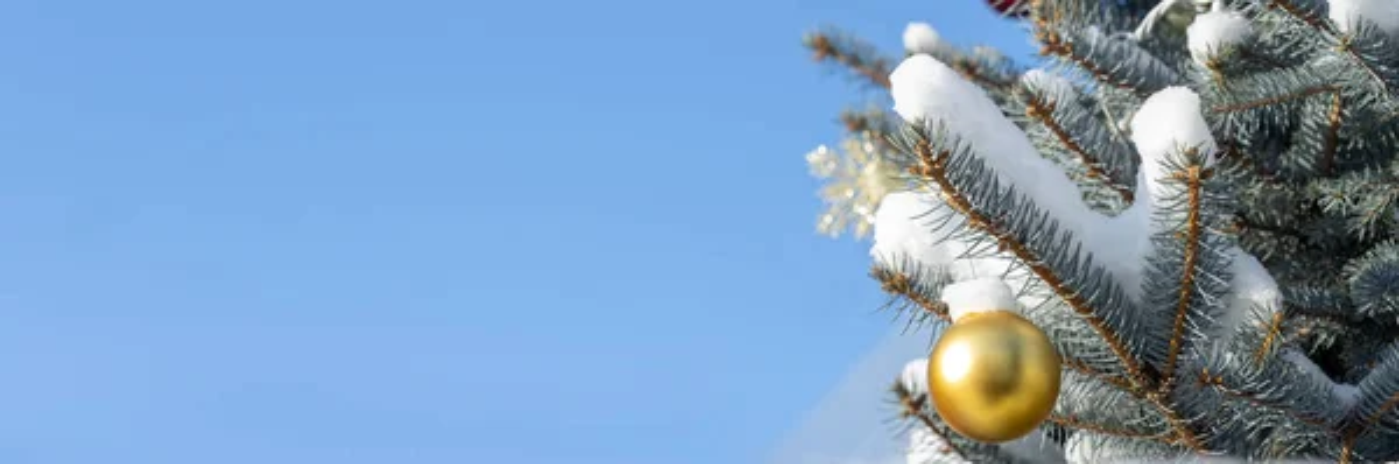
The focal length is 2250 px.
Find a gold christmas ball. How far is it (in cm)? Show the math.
Location: (994, 376)
Endpoints: (933, 346), (1052, 406)
Size in the image = sqrt((1052 - 933)^2 + (406 - 346)^2) = 133 px
Physical size ≈ 6.5 cm
Depth = focal length * physical size / size in the image = 2250 * 6.5 / 133 = 110.0 cm
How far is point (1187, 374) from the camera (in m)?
1.176
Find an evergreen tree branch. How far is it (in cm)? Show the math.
Location: (1038, 255)
Endpoints: (912, 127), (1201, 448)
Size in the image = sqrt((1201 - 912)^2 + (448 - 127)^2) = 432 px
Physical size ≈ 21.4 cm
Depth = focal length * physical size / size in the image = 2250 * 21.4 / 432 = 111.5 cm
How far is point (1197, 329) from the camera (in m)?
1.154
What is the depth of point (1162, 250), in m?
1.150
